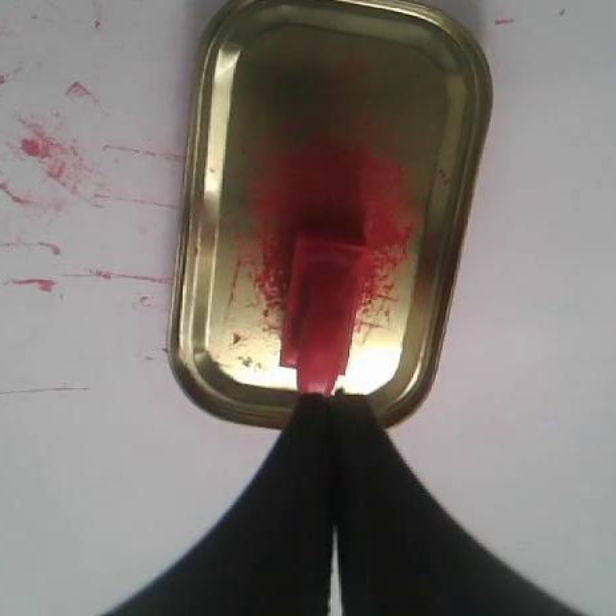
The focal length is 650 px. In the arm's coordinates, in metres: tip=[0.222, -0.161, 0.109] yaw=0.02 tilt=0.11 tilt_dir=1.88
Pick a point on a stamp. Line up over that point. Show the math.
Stamp: pixel (324, 310)
Going straight down, the gripper lands at: (335, 313)
Gap right in the image ≈ -0.004 m
Gap up in the image ≈ 0.000 m
Image right, in the arm's axes = (cos(yaw), sin(yaw)) = (cos(0.02), sin(0.02)) = (1.000, 0.020)
Image up, in the arm's axes = (-sin(yaw), cos(yaw)) = (-0.020, 1.000)
Move = gap right * image right + gap up * image up = -0.004 * (1.000, 0.020) + 0.000 * (-0.020, 1.000) = (-0.004, 0.000) m
Goal = tip + move = (0.222, -0.161) + (-0.004, 0.000) = (0.218, -0.161) m
Length of the move = sqrt((-0.004)^2 + 0.000^2) = 0.004 m
Already lined up (within 0.02 m)? 0.004 < 0.02, so yes
